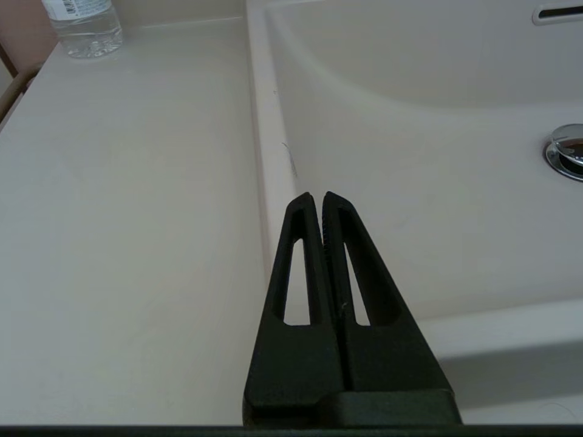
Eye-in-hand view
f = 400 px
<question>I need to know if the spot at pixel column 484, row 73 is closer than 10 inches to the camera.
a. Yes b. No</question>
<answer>b</answer>
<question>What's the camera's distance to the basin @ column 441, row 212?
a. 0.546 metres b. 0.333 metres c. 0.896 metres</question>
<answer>b</answer>
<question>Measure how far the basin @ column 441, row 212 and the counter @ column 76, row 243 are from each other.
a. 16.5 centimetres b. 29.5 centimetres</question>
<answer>b</answer>
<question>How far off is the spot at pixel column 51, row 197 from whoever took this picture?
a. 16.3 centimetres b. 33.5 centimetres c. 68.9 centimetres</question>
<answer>b</answer>
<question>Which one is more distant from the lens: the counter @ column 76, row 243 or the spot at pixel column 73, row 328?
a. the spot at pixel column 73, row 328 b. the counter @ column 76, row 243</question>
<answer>b</answer>
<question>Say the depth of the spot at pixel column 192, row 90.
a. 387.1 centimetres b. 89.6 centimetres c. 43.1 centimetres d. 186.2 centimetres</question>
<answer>c</answer>
